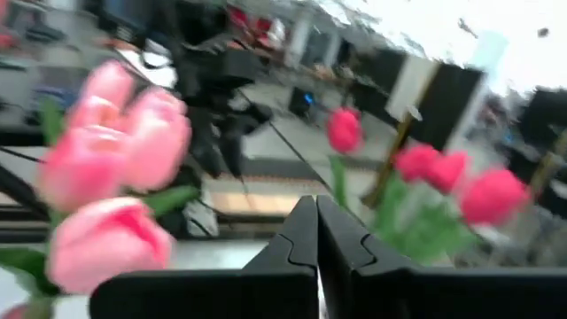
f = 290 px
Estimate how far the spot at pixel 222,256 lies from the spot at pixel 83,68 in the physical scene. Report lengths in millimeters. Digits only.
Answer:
810
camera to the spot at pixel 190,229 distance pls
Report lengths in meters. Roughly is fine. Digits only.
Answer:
0.53
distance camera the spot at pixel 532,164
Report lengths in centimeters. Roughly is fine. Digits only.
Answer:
238
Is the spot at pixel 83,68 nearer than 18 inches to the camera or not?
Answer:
Nope
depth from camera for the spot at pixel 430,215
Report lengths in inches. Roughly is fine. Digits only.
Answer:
11
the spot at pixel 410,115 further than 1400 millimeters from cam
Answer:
Yep
